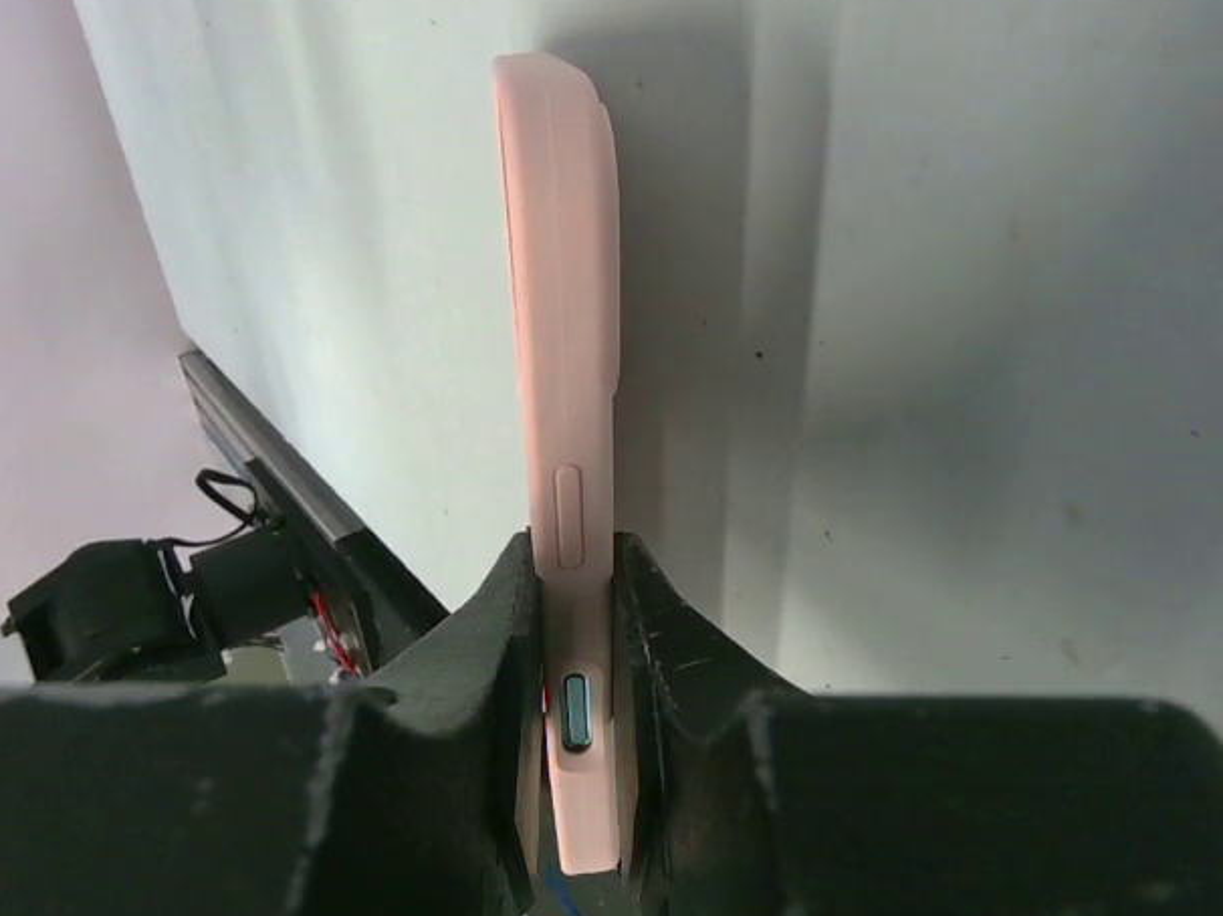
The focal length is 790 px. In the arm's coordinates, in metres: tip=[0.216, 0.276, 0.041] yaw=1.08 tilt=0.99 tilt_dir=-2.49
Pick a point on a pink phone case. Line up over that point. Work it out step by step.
Pink phone case: pixel (562, 354)
Where the gripper would land: (682, 502)
Error right in the picture: about 0.018 m, after correcting for the viewing angle (in raw pixels, the point is left of the landing spot)
Error up in the picture: about 0.049 m
Picture right, in the arm's axes = (cos(yaw), sin(yaw)) = (cos(1.08), sin(1.08)) = (0.471, 0.882)
Picture up, in the arm's axes = (-sin(yaw), cos(yaw)) = (-0.882, 0.471)
Move = error right * picture right + error up * picture up = 0.018 * (0.471, 0.882) + 0.049 * (-0.882, 0.471) = (-0.035, 0.039) m
New position = tip + move = (0.216, 0.276) + (-0.035, 0.039) = (0.181, 0.315) m
Distance to move = sqrt((-0.035)^2 + 0.039^2) = 0.052 m
Lined up before the move (within 0.02 m)? 0.052 >= 0.02, so no
